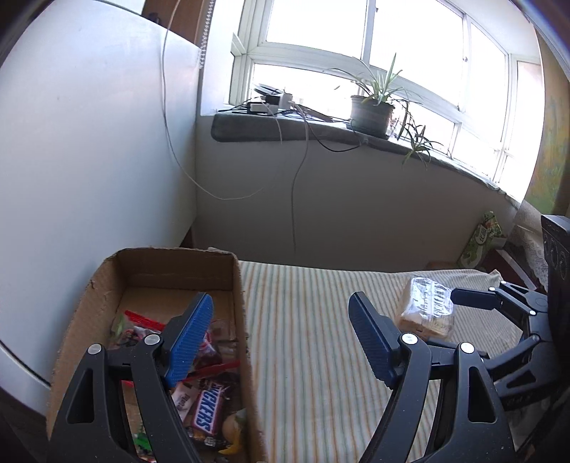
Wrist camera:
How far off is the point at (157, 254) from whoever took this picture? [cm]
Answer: 23.2 cm.
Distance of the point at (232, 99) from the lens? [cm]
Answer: 104.9 cm.
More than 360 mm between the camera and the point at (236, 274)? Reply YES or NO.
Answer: NO.
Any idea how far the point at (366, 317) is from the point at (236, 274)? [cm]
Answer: 16.9 cm.
